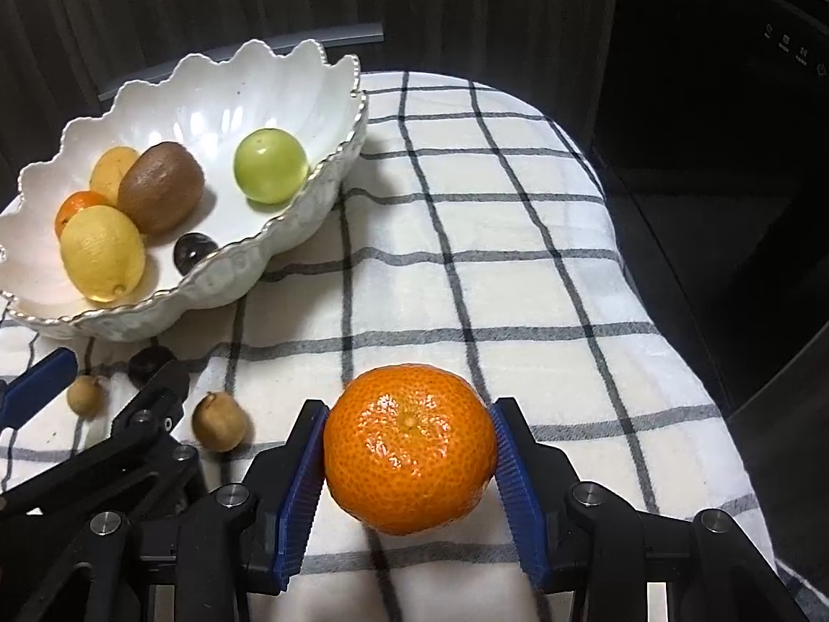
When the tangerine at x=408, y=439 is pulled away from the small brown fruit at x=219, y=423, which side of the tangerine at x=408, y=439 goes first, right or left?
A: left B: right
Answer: B
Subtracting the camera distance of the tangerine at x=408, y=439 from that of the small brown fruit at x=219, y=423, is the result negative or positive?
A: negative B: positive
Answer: B
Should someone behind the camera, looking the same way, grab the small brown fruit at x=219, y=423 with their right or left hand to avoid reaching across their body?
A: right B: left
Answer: B
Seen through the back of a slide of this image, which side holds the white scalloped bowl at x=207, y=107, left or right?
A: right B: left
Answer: A
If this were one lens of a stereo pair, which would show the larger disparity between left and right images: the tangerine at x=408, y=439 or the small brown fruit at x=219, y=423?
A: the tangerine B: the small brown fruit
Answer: A
